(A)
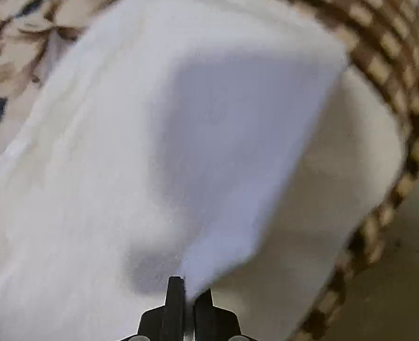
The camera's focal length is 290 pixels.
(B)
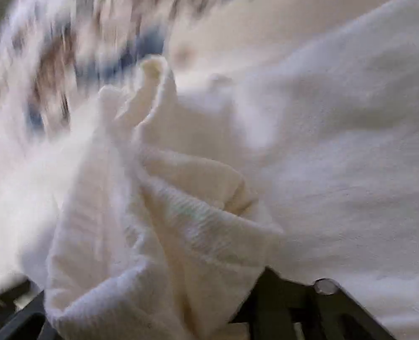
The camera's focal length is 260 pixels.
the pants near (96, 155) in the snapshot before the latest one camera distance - 14 cm
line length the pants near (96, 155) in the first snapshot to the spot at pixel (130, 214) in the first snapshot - 4 cm
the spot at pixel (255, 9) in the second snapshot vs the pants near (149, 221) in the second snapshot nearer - the pants near (149, 221) in the second snapshot
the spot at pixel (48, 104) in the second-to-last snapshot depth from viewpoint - 15 cm
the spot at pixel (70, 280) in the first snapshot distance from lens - 13 cm
